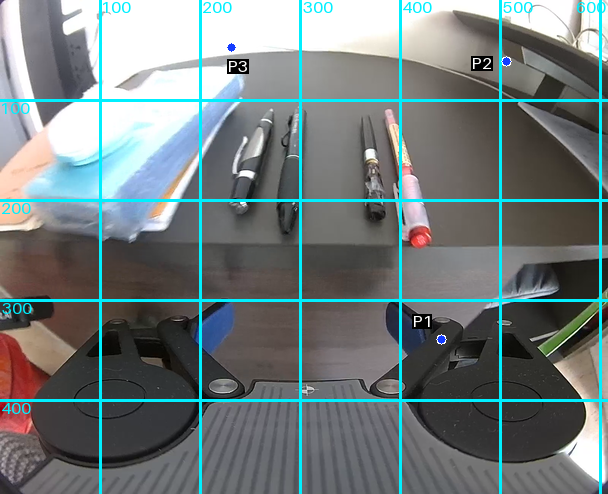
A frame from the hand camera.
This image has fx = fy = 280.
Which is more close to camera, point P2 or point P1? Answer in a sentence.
Point P1 is closer to the camera.
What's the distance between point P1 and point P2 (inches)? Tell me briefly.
Roughly 21 inches in a straight line.
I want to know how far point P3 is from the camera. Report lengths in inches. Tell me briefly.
15 inches from the camera.
